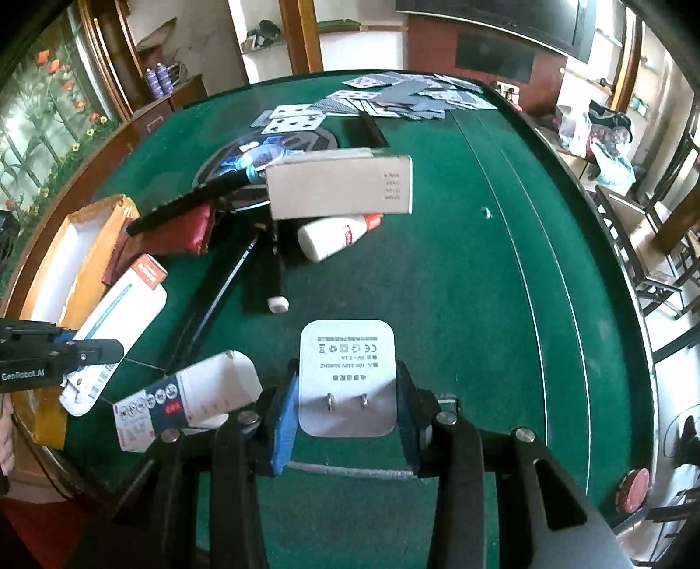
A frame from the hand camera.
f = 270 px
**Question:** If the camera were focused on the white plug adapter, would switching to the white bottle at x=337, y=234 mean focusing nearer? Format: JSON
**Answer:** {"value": "no"}

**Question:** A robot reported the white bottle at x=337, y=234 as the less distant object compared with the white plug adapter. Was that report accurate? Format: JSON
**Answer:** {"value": "no"}

